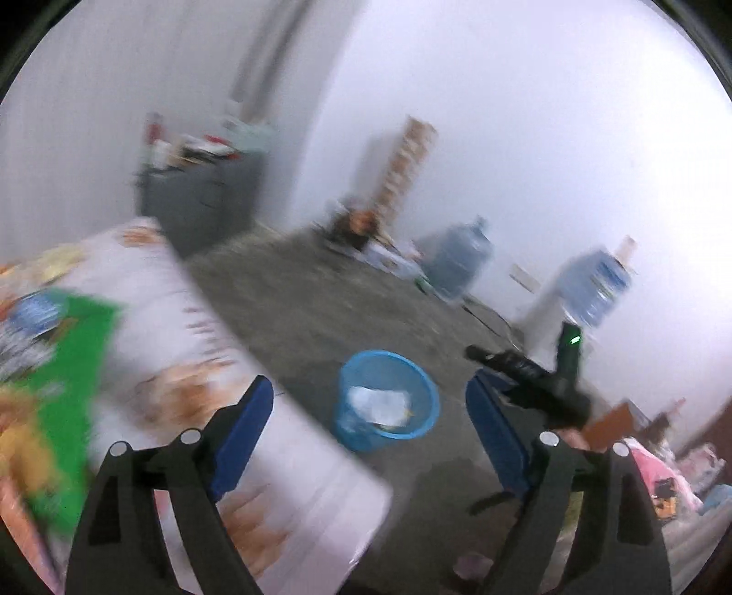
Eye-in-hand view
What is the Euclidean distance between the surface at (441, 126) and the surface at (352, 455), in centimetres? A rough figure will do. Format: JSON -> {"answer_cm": 159}
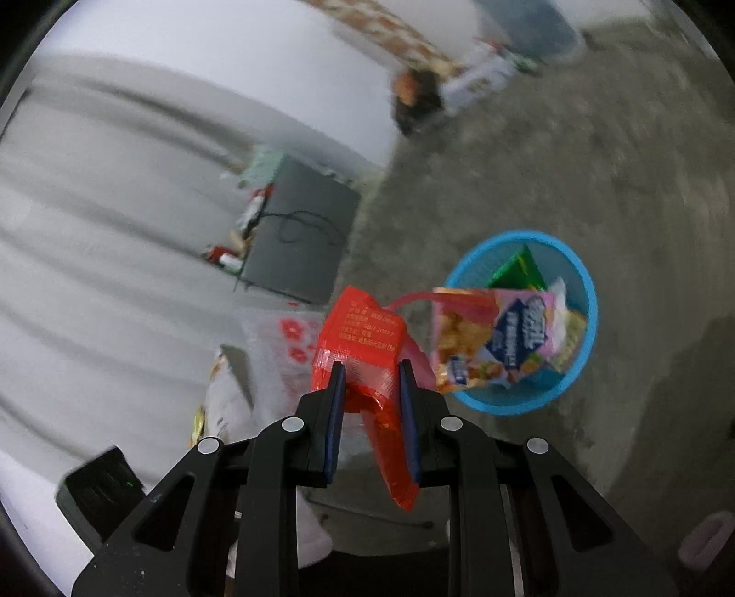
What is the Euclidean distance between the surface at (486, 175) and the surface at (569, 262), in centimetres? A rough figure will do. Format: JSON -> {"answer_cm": 53}
